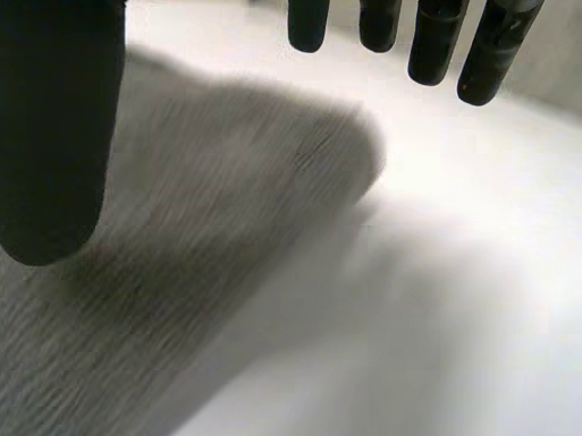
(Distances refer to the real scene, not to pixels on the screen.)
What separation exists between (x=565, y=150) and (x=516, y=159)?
0.094 meters

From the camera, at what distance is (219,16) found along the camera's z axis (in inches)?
27.88

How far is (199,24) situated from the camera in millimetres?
629

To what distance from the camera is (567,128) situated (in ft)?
1.703

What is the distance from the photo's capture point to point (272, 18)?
30.41 inches

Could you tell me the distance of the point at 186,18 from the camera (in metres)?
0.646

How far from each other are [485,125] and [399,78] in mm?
145

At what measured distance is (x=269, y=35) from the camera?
0.645 meters

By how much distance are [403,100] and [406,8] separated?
275mm

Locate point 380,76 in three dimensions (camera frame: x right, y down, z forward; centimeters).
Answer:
(11.3, -17.9, 55.7)

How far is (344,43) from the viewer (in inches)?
27.46

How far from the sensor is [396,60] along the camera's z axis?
0.655 m

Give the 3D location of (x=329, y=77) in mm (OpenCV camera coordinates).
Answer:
(44, -161, 508)

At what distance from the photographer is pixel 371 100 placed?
1.512 feet

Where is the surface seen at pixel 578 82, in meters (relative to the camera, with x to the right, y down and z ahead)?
(0.356, -0.169, 0.544)
